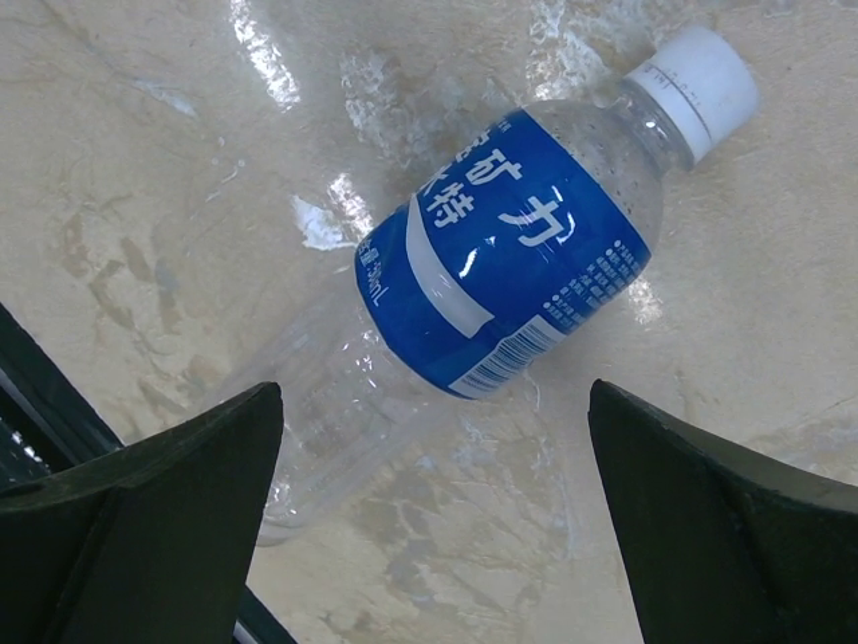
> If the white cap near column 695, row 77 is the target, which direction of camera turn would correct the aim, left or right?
right
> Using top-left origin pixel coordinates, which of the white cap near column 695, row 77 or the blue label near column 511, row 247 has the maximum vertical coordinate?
the blue label
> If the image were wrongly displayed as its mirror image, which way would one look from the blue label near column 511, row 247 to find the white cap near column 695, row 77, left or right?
left
